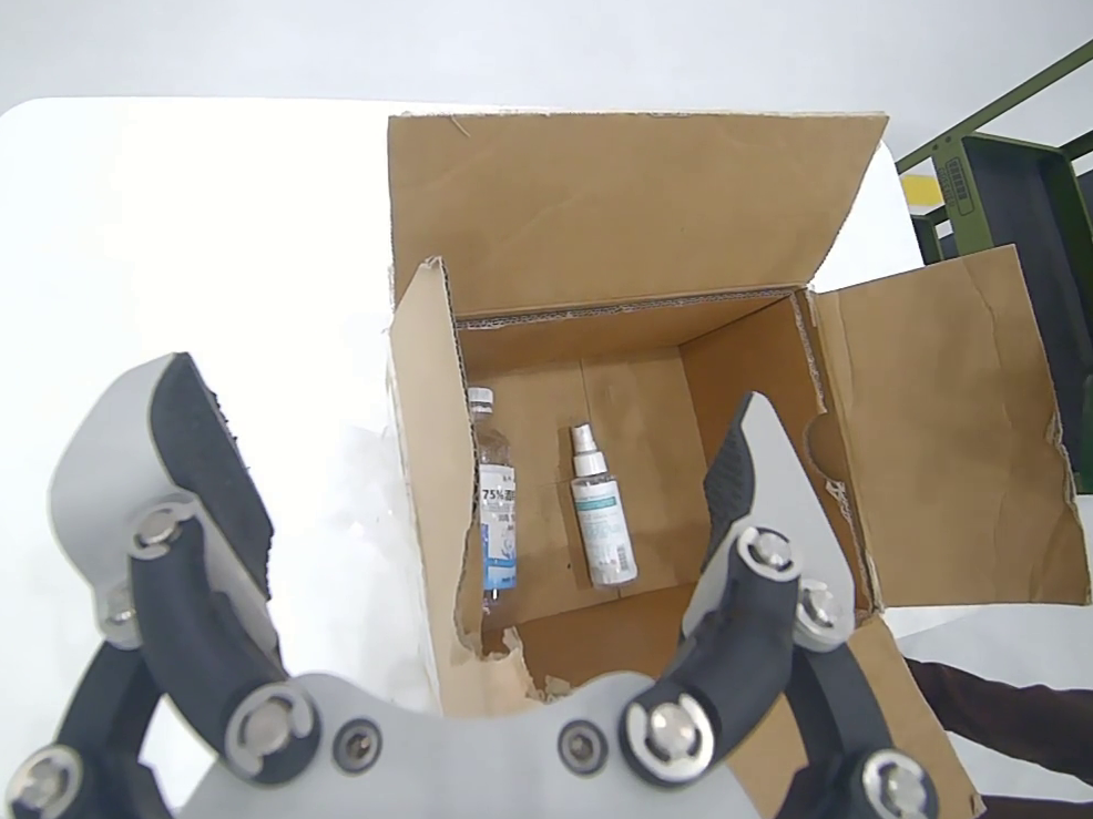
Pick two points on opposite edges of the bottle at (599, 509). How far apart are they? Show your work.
Actual span ≈ 13.8 cm
Edges: (580, 424), (617, 585)
Apparent span = sqrt((617 - 580)^2 + (585 - 424)^2) = 165 px
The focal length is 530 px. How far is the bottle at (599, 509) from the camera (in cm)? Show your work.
Distance = focal length * actual span / apparent span = 530 * 13.8 / 165 = 44.3 cm
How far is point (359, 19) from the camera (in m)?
1.26
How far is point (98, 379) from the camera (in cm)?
42.2
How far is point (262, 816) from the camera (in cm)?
5.6
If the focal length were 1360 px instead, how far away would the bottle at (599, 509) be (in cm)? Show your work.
Distance = focal length * actual span / apparent span = 1360 * 13.8 / 165 = 113.7 cm
